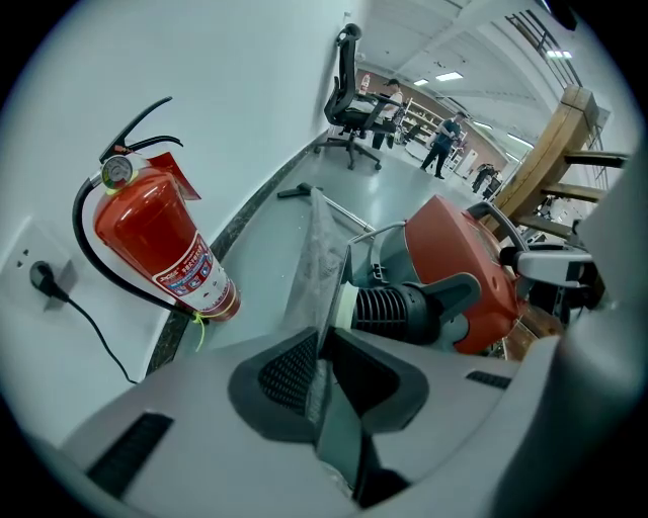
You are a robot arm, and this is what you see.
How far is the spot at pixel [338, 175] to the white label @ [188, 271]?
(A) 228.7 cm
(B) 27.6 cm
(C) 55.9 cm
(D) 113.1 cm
(D) 113.1 cm

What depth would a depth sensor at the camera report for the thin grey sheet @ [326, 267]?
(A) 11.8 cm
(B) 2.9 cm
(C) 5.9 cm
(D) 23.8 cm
(A) 11.8 cm

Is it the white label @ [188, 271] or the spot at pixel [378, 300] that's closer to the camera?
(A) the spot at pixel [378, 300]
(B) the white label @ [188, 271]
(A) the spot at pixel [378, 300]

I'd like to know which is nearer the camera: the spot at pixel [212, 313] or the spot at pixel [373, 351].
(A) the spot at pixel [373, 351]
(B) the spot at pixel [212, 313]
(A) the spot at pixel [373, 351]

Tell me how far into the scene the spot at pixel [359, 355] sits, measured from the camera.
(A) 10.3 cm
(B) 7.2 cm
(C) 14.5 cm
(B) 7.2 cm

